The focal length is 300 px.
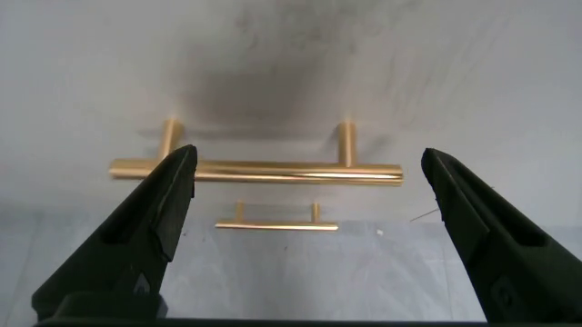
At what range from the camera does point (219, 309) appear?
0.516 metres

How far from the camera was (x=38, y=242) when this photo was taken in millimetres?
558

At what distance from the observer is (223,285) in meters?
0.529

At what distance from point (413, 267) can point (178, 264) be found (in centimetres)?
42.7

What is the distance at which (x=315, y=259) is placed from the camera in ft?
1.787

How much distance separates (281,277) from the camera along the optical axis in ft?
1.753

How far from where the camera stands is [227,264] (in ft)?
1.775

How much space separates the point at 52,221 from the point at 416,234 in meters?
0.695

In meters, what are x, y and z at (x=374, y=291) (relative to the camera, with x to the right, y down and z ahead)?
(0.150, 0.227, 0.529)

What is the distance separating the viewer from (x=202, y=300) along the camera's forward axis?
1.711 ft

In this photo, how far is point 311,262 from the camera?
544mm

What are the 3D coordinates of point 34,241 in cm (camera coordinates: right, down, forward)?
(-48.0, 14.7, 55.9)

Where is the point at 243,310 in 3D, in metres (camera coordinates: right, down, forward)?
(-0.080, 0.255, 0.517)

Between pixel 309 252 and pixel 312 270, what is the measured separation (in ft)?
0.099

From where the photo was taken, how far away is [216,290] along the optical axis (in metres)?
0.527

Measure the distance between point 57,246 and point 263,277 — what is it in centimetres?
38.9

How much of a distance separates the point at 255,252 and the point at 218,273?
75 millimetres

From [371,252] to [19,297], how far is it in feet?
2.077
